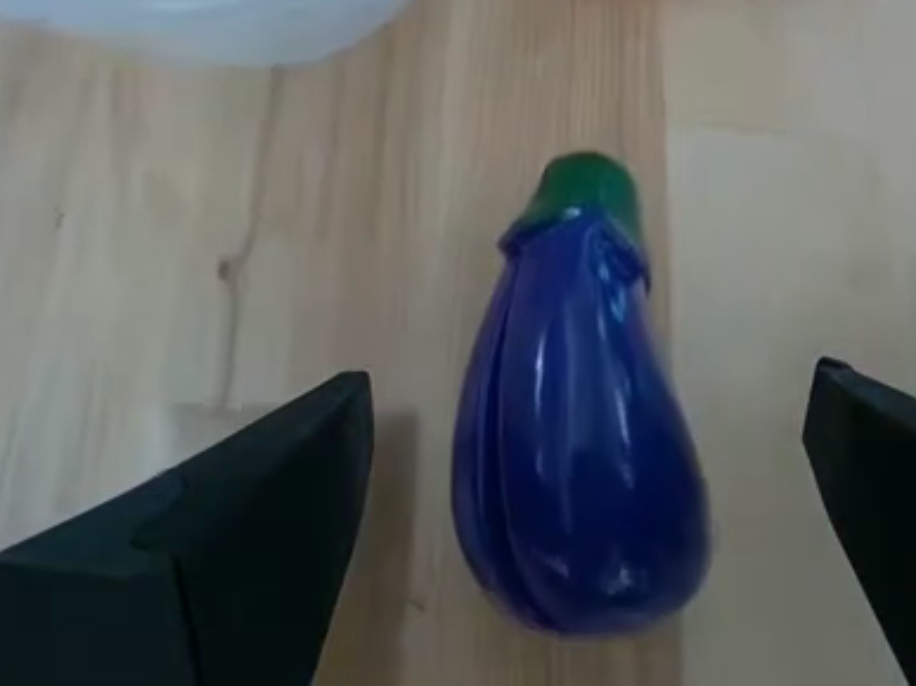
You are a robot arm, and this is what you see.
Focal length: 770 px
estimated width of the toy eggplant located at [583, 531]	29 mm
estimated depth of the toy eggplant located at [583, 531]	95 mm
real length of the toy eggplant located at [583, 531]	58 mm
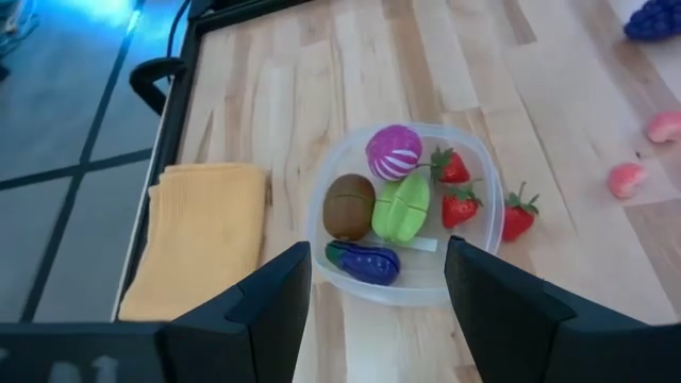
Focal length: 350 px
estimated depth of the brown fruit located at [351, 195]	320 mm
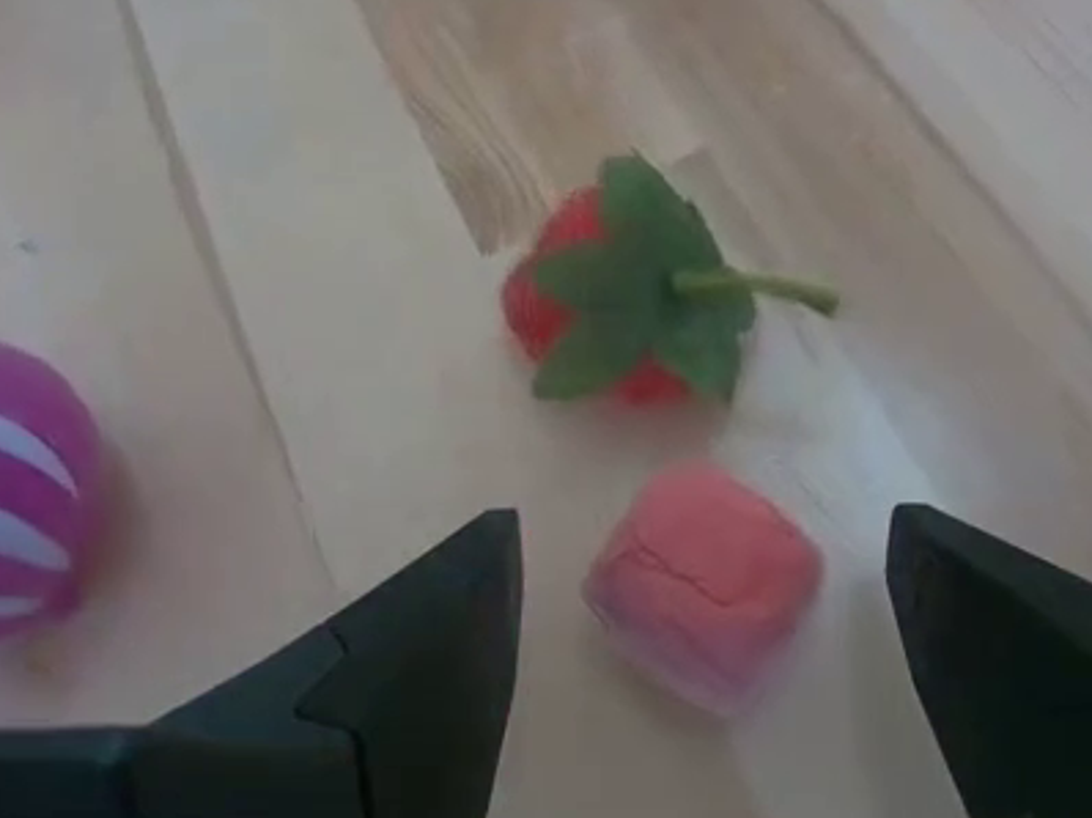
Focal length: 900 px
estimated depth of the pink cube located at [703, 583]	106 mm
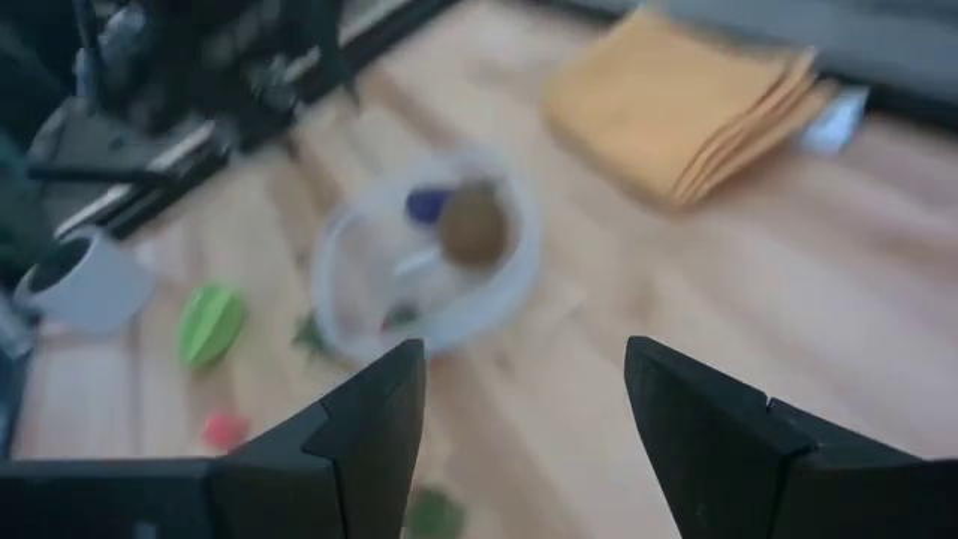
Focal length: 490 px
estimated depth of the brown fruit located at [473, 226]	336 mm
